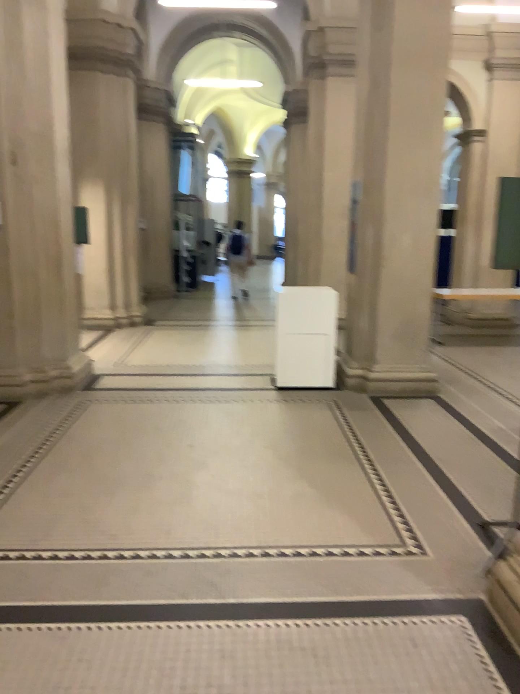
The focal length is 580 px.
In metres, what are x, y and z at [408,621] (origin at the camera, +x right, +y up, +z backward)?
(0.61, -1.14, -2.35)

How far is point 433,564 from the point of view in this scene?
2750 millimetres

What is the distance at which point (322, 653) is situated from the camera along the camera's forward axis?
217 cm

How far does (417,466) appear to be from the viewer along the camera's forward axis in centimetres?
388

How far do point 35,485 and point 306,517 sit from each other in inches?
66.0

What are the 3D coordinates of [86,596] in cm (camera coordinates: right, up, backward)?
(-74, -110, -247)

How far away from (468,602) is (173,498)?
5.51 feet

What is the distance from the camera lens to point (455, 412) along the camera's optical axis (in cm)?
495

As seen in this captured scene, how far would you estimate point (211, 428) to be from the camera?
4.58m

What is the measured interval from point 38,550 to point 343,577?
1.48 metres

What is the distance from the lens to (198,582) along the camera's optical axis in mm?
2584

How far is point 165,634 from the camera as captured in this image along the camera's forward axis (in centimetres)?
226

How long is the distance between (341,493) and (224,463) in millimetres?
843

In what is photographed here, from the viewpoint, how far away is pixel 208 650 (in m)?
2.17

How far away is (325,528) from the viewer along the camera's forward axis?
306cm

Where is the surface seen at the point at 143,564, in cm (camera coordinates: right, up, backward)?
(-54, -105, -271)
